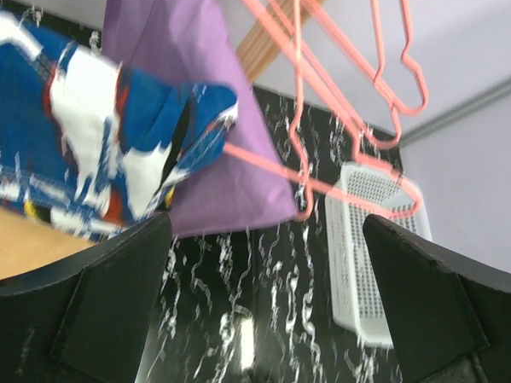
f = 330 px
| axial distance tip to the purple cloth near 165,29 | 20.3 cm |
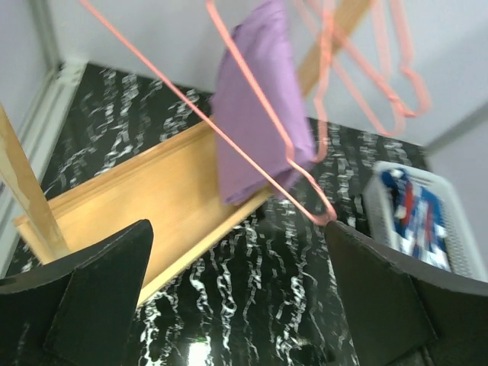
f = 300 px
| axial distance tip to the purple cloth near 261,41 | 36.8 cm |
